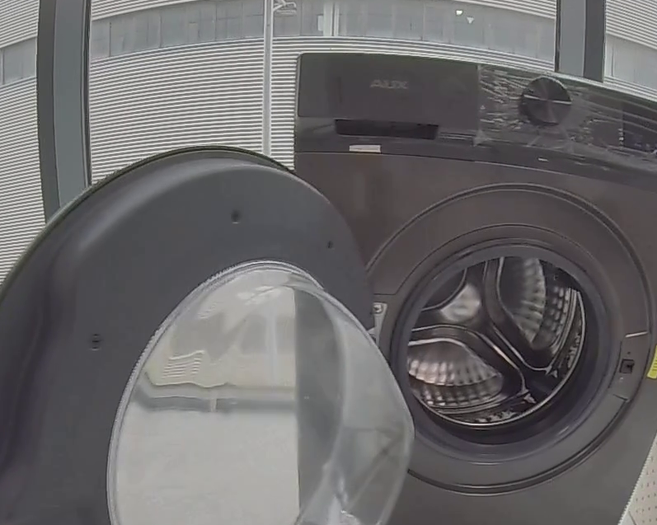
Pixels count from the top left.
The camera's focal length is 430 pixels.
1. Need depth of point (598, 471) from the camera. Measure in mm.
562
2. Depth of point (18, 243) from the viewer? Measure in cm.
129.4
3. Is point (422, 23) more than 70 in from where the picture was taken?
no
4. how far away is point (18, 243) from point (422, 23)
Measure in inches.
55.4
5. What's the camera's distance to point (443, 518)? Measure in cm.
59.6
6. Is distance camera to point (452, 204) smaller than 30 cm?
no
